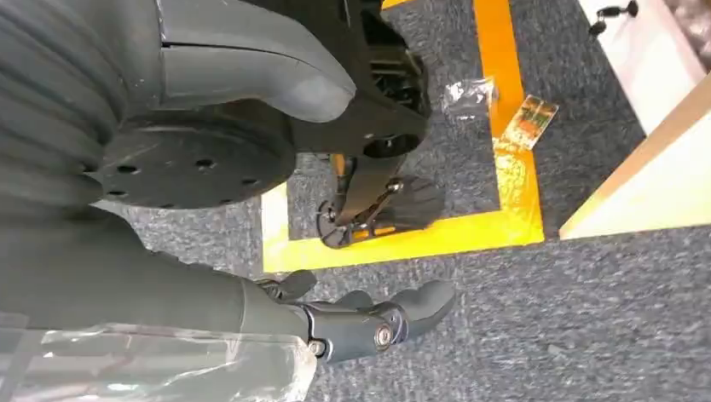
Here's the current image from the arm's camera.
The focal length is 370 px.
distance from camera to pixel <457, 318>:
0.610 m
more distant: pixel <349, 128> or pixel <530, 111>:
pixel <530, 111>
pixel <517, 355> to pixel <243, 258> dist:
0.550 m
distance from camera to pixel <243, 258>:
0.786 m
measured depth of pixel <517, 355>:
0.568 m
